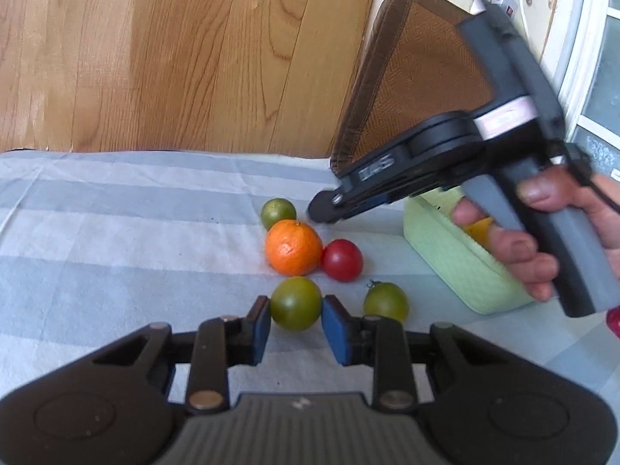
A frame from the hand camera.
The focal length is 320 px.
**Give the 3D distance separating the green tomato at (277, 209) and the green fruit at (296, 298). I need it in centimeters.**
11.3 centimeters.

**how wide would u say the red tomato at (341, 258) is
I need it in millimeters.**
30 millimeters.

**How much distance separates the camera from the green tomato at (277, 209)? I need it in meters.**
0.243 meters.

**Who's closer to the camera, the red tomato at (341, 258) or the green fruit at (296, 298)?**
The green fruit.

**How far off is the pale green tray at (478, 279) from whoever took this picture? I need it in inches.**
8.4 inches.

